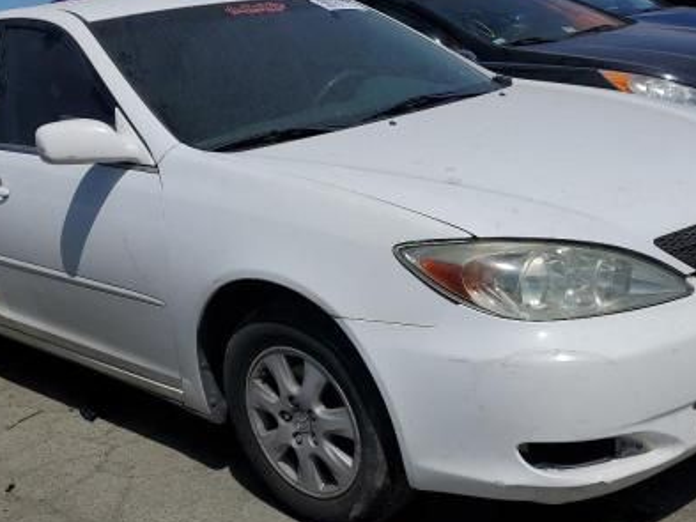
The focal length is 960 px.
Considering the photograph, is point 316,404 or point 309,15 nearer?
point 316,404

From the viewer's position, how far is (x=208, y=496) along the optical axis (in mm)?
3127

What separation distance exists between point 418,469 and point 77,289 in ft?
4.81

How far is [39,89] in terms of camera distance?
3.57 m

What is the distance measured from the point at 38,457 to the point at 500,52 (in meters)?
3.49

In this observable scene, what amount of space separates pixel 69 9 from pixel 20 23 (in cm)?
30

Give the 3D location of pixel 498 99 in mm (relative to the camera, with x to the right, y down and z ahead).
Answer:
(541, -578, 3465)

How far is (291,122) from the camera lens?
10.1 feet

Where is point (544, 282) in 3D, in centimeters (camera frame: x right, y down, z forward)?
(47, 5, 227)

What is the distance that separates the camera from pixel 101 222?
310 centimetres

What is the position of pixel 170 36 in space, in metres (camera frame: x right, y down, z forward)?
(-0.61, -0.77, 3.36)

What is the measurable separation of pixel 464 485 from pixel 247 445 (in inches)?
32.5

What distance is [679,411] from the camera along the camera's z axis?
2300mm

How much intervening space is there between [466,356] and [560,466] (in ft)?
1.18

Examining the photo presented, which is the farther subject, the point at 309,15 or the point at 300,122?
the point at 309,15

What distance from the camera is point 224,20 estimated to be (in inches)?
138

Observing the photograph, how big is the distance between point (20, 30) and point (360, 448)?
87.5 inches

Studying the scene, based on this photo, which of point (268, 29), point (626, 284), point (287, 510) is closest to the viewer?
point (626, 284)

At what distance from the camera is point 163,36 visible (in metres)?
3.36

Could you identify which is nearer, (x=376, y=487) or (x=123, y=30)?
(x=376, y=487)

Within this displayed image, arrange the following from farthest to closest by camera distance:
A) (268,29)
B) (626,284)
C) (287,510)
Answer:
(268,29)
(287,510)
(626,284)

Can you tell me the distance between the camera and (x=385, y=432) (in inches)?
98.3

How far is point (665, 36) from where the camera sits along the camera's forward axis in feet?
19.7
